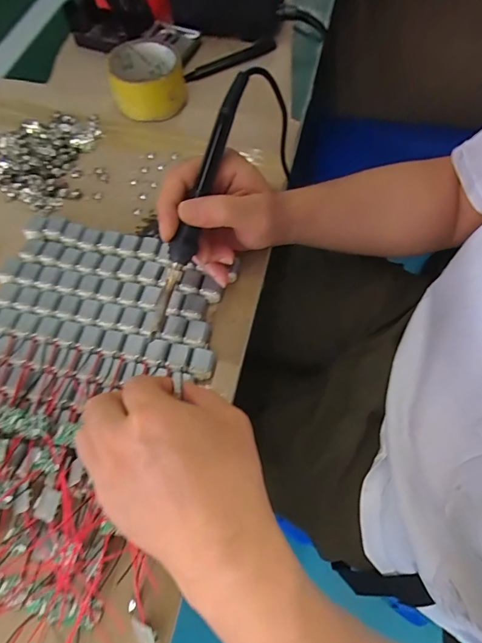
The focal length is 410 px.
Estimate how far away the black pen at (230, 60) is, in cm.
52.8
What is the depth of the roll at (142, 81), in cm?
48.2
